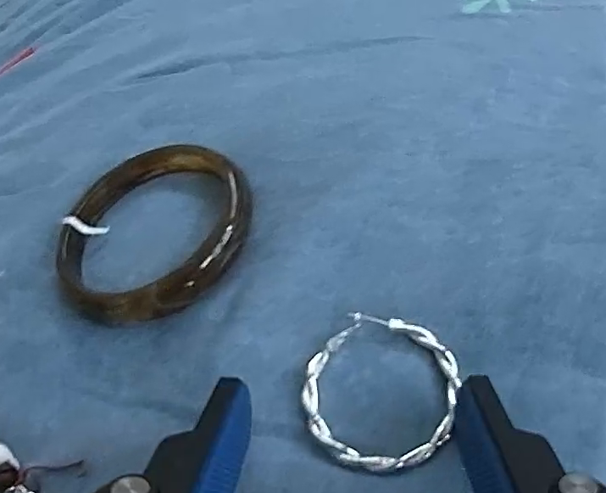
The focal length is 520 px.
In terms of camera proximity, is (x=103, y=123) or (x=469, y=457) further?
(x=103, y=123)

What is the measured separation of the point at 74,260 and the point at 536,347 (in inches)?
6.07

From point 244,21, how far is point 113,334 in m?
0.184

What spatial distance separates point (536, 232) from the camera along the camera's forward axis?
0.139 metres

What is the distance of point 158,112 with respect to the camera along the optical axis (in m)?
0.227

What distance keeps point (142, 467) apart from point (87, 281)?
7.4 cm

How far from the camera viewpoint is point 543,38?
0.640 feet

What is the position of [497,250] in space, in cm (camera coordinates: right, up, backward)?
(5.5, -0.1, -14.0)

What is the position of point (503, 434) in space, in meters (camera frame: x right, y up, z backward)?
(0.038, -0.037, -0.091)

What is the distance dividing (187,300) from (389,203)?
6.9 cm

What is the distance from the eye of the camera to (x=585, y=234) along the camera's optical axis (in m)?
0.135

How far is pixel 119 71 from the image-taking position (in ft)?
0.880

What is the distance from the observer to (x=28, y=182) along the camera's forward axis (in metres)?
0.229

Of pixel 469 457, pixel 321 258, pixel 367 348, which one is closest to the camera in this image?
pixel 469 457

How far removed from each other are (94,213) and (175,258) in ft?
0.151

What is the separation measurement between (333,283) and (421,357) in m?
0.034

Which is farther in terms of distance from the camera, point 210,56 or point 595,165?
point 210,56

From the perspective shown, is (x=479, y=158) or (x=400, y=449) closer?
(x=400, y=449)

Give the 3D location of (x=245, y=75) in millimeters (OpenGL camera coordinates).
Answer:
(-27, 77, -227)

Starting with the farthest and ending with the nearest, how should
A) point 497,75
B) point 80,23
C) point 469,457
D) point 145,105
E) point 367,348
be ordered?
point 80,23 > point 145,105 > point 497,75 > point 367,348 > point 469,457

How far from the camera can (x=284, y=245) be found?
16.0 cm

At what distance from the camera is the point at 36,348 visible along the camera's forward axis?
0.165 metres

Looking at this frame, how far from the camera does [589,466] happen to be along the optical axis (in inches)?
3.87
